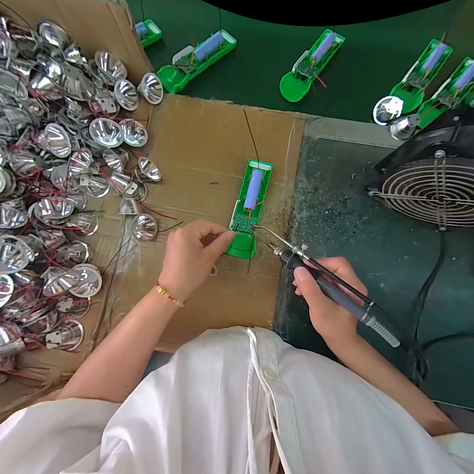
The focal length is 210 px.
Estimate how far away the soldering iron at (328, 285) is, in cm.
24.8
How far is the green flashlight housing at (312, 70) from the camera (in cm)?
37.1
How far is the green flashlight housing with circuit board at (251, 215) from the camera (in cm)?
33.0
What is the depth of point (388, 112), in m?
0.347
